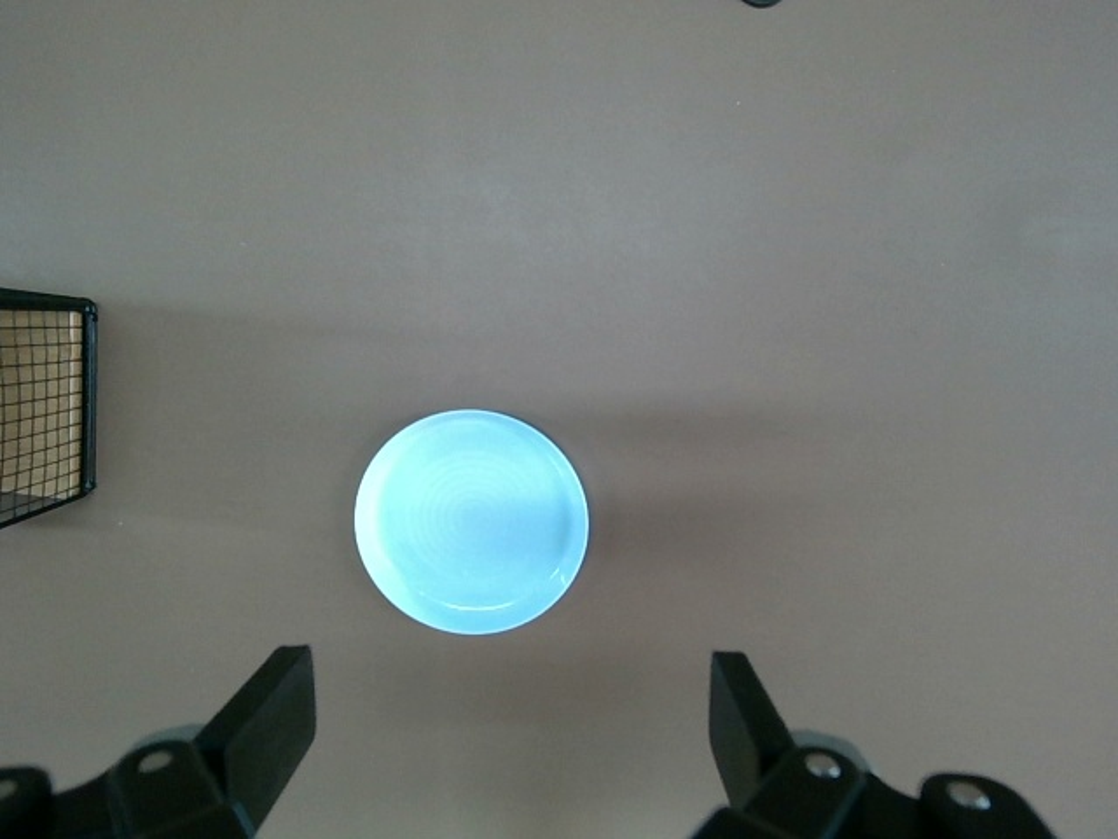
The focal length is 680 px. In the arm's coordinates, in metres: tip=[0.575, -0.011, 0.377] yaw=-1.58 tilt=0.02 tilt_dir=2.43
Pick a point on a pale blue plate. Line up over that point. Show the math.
Pale blue plate: pixel (472, 516)
Going straight down, the gripper lands at: (552, 433)
Gap right in the picture ~ -0.066 m
Gap up in the picture ~ -0.068 m
Picture right, in the arm's axes = (cos(yaw), sin(yaw)) = (cos(-1.58), sin(-1.58)) = (-0.009, -1.000)
Picture up, in the arm's axes = (-sin(yaw), cos(yaw)) = (1.000, -0.009)
Move = gap right * picture right + gap up * picture up = -0.066 * (-0.009, -1.000) + (-0.068) * (1.000, -0.009) = (-0.067, 0.067) m
Target = tip + move = (0.575, -0.011) + (-0.067, 0.067) = (0.508, 0.056) m
Length of the move = sqrt((-0.067)**2 + 0.067**2) = 0.095 m
Already lined up (within 0.02 m)? 0.095 >= 0.02, so no
